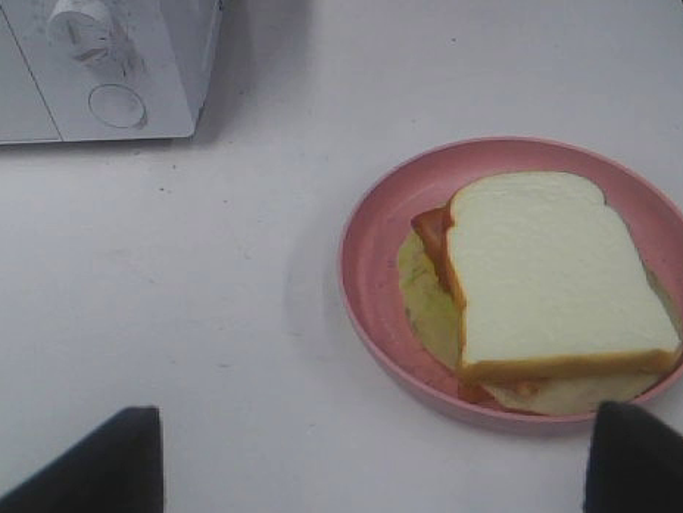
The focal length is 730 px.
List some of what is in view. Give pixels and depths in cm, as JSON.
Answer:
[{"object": "round pink plate", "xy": [384, 295], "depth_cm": 43.5}, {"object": "sandwich", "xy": [546, 288], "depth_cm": 38.0}]

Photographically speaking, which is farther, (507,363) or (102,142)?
(102,142)

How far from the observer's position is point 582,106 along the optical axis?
1.820 feet

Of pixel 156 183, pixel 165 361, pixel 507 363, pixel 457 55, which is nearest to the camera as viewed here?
pixel 507 363

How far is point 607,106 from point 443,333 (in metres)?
0.262

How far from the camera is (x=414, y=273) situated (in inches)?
16.98

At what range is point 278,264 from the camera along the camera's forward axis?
0.467 metres

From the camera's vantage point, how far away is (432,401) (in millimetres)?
377

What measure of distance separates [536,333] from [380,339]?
91mm

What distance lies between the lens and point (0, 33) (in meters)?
0.464

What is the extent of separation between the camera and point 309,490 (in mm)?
369

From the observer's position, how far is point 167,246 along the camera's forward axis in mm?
483

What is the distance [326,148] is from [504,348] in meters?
0.237

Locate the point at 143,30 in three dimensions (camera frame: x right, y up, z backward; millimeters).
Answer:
(-121, 138, -461)

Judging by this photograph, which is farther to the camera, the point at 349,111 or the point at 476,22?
the point at 476,22

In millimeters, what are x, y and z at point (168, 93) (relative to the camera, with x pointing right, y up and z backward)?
(-115, 108, -498)

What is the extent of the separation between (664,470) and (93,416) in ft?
1.191

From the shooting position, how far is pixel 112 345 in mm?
435
